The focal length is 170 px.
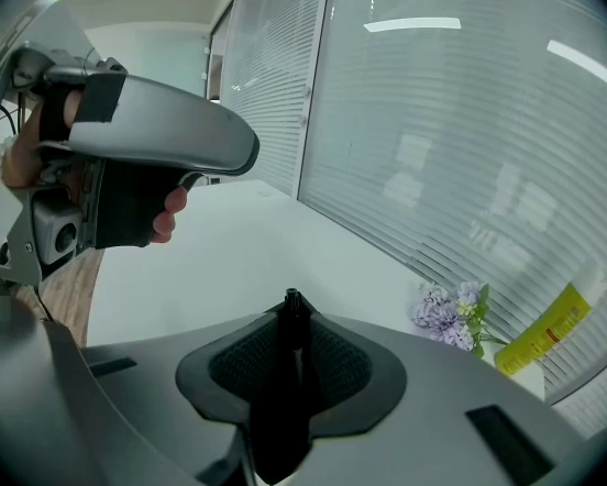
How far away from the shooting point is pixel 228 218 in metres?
0.44

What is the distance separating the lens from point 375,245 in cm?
44.3

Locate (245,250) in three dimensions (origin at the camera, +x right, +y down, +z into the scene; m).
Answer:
(-0.124, 0.016, 0.348)

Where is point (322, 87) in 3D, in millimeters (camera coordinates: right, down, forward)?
(61, -471, 382)

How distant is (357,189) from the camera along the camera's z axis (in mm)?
432

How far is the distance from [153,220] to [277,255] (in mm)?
283

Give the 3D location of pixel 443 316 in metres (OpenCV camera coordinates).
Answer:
(0.210, 0.114, 0.199)

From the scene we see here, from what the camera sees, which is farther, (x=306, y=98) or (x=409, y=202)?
(x=306, y=98)

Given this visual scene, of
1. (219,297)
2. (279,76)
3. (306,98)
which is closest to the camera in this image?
(219,297)

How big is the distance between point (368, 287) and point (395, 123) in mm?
367

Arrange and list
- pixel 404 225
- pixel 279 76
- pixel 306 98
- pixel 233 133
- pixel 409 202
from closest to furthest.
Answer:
pixel 233 133
pixel 409 202
pixel 404 225
pixel 306 98
pixel 279 76

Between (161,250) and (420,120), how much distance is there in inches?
24.70

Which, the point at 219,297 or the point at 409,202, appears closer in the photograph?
the point at 219,297

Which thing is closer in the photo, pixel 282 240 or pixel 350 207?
pixel 282 240

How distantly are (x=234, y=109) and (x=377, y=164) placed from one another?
3.354 feet

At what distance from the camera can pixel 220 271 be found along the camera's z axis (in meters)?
0.29

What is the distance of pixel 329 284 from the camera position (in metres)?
0.31

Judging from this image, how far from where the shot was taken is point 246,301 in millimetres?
251

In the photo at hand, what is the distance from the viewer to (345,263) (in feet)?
1.20

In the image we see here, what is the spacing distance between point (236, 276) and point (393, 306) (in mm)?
290

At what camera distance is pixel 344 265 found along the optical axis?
358mm

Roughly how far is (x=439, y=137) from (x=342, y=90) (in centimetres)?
28.9

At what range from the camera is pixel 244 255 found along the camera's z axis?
1.097ft
